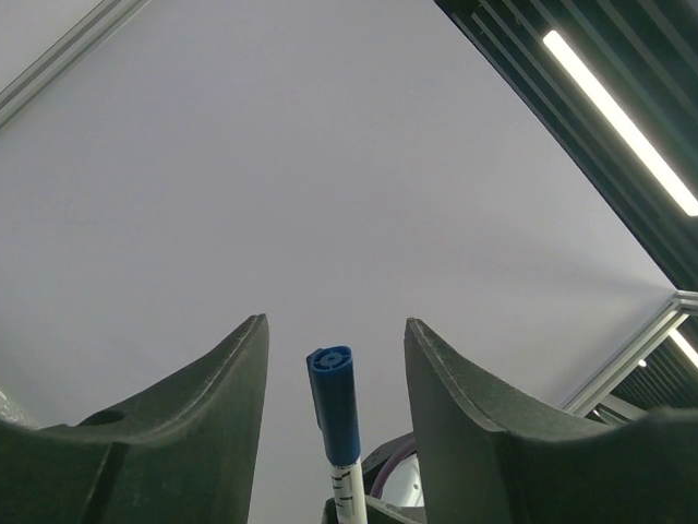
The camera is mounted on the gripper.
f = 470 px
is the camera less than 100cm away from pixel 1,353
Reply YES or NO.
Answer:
YES
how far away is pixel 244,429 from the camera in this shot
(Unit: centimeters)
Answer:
That's 10.5cm.
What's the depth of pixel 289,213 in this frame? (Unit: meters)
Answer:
That's 0.805m.
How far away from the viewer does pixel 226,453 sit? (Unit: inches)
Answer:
It's 3.5in away.
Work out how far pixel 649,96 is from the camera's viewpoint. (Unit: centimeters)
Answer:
Close to 234.4cm.
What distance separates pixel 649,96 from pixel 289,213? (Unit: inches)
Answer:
Roughly 92.4in in a straight line.
